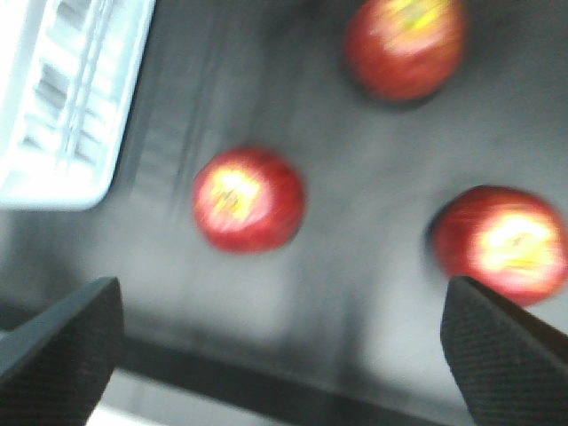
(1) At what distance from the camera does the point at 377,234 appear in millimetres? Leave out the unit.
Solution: 315
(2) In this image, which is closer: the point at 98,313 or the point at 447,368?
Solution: point at 98,313
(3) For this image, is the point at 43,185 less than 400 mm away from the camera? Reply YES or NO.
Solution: YES
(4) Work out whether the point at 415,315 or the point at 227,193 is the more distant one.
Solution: point at 415,315
